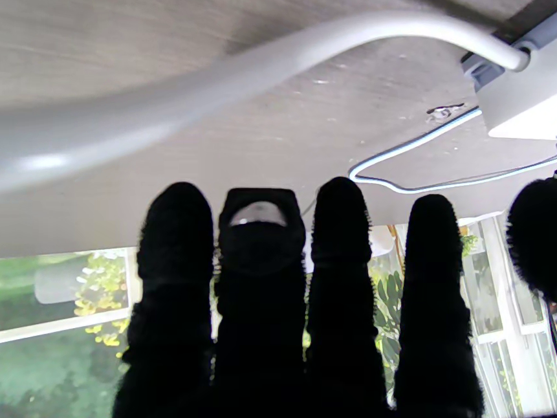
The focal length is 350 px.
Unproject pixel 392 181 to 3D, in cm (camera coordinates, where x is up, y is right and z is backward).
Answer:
(2.5, 10.5, -31.5)

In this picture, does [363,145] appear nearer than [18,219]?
Yes

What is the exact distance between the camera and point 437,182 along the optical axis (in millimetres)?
343

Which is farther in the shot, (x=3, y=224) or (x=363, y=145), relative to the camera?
(x=3, y=224)

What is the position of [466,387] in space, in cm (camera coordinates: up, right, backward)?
(-4.8, 5.0, -9.0)

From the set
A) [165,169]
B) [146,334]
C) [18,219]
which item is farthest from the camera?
[18,219]

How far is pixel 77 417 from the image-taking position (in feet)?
1.46

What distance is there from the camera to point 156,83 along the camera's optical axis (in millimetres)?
122

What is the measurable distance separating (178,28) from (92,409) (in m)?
0.50

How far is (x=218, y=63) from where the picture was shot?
11.6cm

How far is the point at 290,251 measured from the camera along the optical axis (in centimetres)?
9.0

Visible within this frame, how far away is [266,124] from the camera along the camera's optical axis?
0.17 meters

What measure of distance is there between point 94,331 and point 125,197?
0.993 feet

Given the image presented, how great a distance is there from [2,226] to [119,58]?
9.12 inches

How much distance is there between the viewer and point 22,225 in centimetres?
27.8

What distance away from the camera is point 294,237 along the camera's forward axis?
91 mm

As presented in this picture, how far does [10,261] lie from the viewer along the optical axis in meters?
0.43

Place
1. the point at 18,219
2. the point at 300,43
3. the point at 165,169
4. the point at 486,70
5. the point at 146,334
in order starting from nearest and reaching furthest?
the point at 146,334 → the point at 300,43 → the point at 486,70 → the point at 165,169 → the point at 18,219

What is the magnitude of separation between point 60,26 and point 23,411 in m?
0.48

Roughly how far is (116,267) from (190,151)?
0.36 meters

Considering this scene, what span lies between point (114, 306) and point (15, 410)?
0.14 metres

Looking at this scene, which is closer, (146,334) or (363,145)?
(146,334)

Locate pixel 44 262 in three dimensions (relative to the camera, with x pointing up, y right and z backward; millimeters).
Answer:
(-63, -277, -447)
